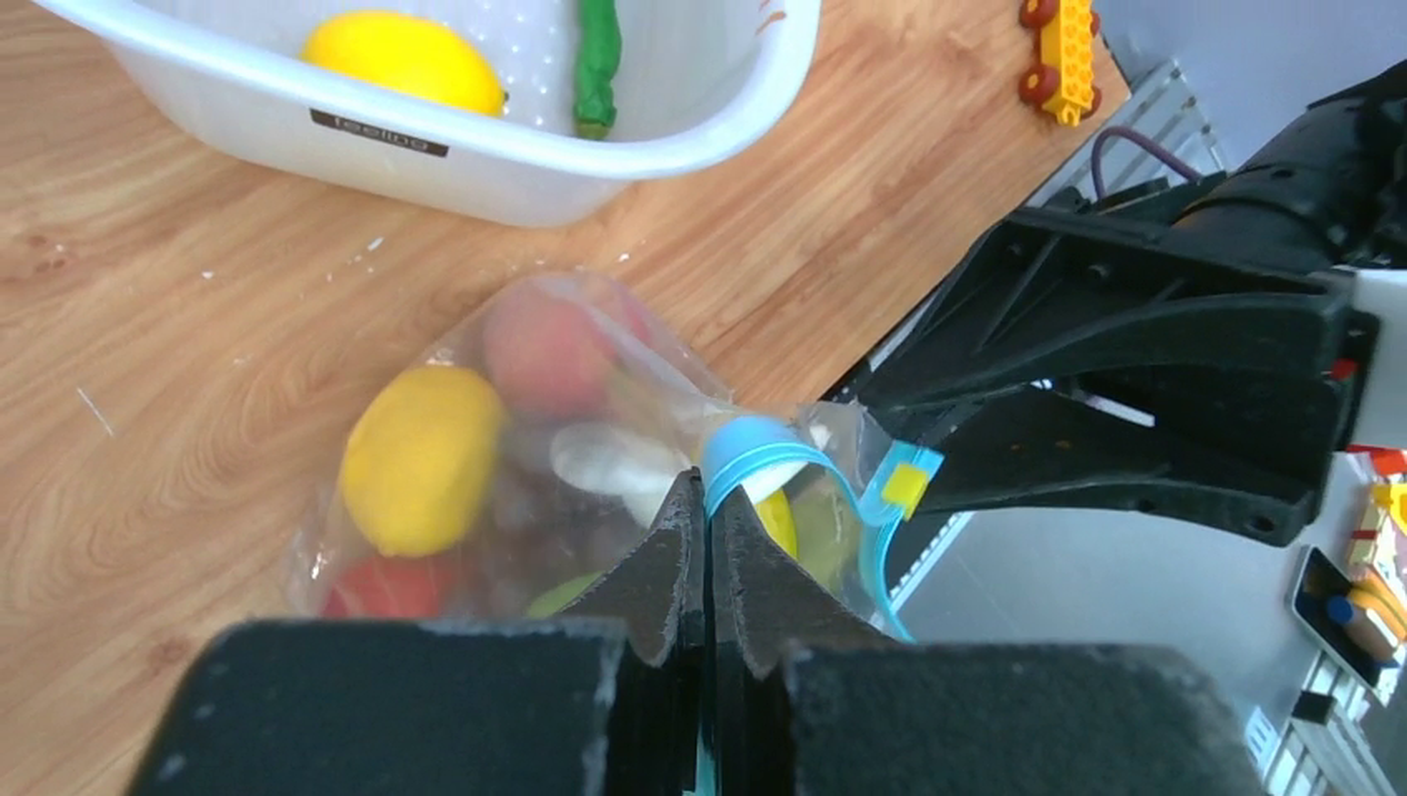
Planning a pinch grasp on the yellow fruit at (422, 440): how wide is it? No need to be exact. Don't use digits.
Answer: six centimetres
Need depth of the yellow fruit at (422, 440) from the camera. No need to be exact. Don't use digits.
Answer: twenty-nine centimetres
